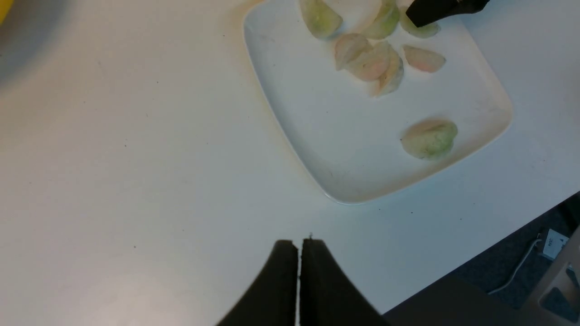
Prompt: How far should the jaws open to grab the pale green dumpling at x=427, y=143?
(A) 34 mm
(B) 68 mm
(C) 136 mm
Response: A

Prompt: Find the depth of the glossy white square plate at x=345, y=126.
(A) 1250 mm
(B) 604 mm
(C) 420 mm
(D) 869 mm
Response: C

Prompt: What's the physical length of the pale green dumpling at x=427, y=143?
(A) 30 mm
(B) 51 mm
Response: B

